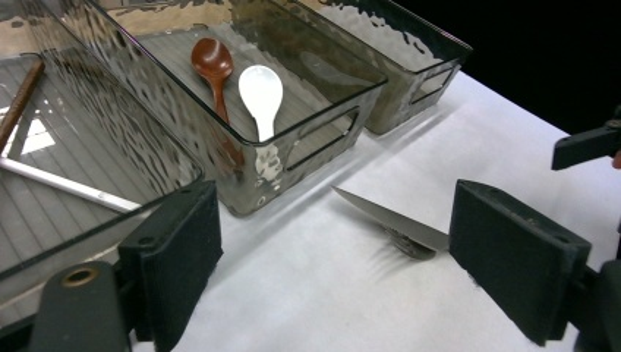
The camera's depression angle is 46°.
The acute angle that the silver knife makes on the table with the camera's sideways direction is 17°.
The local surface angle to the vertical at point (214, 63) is 79°.
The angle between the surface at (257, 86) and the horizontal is 16°.
